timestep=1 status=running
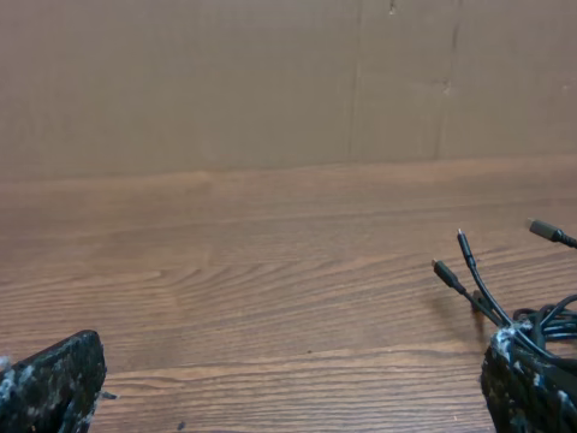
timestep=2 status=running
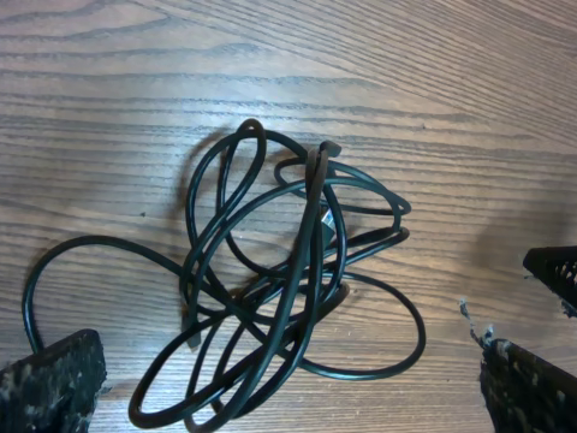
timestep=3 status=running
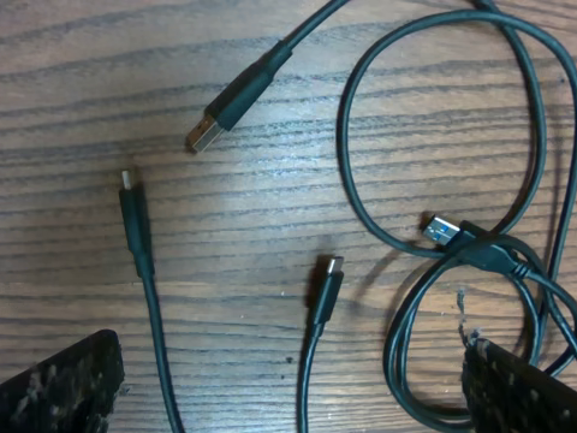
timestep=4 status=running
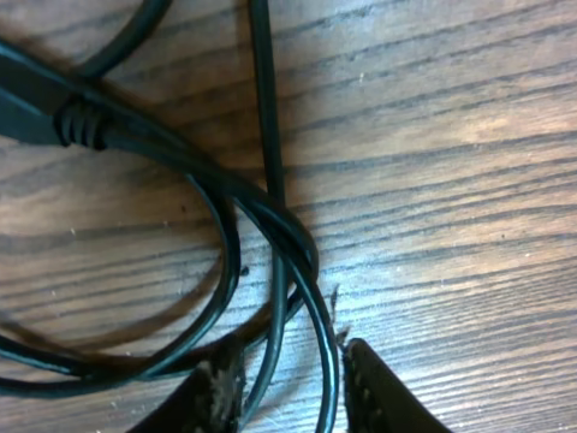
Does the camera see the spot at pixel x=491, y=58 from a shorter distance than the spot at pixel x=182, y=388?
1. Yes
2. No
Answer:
2
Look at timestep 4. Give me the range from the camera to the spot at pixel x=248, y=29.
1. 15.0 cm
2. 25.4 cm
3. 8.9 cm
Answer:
3
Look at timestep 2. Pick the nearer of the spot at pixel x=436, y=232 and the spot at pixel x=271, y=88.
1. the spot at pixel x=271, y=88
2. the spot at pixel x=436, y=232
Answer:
1
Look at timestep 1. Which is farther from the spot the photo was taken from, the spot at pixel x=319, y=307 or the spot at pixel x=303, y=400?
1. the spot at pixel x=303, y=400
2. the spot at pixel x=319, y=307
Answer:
2
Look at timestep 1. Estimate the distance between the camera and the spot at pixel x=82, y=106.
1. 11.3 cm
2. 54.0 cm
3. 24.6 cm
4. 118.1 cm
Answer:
2
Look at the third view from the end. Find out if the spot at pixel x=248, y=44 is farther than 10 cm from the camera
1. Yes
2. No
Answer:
1
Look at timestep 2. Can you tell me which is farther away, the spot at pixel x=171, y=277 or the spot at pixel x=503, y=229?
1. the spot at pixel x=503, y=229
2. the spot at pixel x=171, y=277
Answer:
1
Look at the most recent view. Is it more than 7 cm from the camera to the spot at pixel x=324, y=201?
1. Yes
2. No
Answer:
1
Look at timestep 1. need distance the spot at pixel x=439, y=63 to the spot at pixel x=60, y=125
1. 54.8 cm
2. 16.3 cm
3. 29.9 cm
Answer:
1
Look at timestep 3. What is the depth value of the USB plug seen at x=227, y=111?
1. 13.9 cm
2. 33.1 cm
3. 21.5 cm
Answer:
1
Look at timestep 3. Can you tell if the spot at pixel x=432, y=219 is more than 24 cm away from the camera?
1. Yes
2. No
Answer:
2
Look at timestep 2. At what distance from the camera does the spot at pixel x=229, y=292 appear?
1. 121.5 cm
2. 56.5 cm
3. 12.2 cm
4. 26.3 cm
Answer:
4
